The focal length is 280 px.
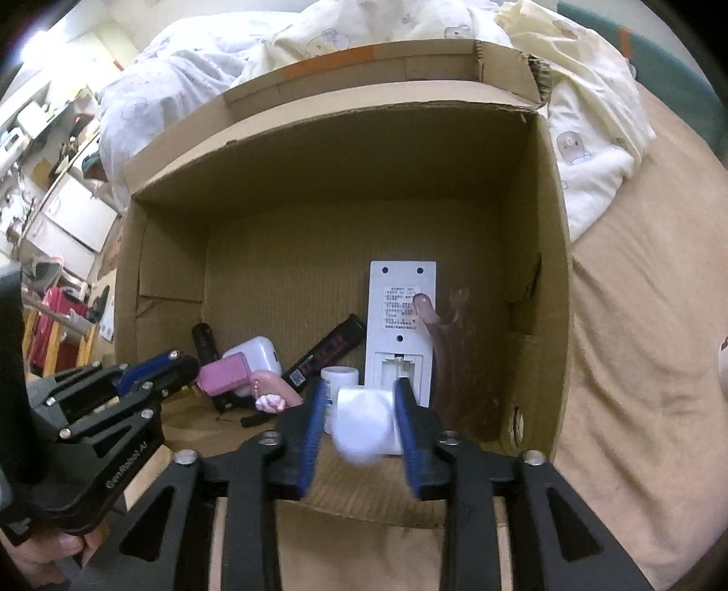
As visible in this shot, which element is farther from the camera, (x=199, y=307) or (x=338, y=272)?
(x=199, y=307)

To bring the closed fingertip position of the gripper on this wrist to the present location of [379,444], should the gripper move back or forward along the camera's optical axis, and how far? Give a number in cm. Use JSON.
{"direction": "forward", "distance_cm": 2.2}

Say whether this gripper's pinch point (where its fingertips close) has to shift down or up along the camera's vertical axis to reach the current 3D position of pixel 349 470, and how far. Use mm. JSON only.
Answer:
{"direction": "down", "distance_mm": 50}

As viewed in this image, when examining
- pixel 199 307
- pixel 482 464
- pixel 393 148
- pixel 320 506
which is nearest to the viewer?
pixel 482 464

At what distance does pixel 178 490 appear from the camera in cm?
5.0

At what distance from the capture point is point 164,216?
193 mm

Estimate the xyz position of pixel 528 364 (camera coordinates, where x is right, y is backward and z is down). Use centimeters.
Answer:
(8.4, -12.3, 2.5)

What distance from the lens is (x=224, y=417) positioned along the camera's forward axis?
19.5cm

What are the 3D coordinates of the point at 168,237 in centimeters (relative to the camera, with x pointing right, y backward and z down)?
(-17.5, -20.1, -7.0)

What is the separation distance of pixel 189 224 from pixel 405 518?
0.935 feet

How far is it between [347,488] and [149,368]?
140mm

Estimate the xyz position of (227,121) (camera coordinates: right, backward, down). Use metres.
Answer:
(-0.162, -0.247, -0.233)

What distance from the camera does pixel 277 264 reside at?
22.6 centimetres

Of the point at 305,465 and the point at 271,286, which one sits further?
the point at 271,286

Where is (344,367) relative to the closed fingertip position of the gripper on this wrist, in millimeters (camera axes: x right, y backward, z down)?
(-14, -73, 1)

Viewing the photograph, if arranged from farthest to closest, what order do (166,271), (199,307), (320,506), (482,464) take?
(199,307) → (166,271) → (320,506) → (482,464)

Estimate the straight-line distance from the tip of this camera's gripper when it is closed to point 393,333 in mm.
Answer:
58

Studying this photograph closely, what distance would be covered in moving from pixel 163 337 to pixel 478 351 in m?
0.26

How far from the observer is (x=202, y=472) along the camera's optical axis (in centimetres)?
6.2

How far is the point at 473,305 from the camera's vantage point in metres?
0.18

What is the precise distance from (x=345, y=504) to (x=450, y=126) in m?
0.18

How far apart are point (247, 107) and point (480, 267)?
1.008 feet

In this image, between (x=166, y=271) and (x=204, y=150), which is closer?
(x=204, y=150)

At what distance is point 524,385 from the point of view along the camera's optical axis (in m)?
0.13

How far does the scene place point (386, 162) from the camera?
0.14 m

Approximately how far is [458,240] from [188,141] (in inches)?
10.84

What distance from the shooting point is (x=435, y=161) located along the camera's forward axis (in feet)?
0.46
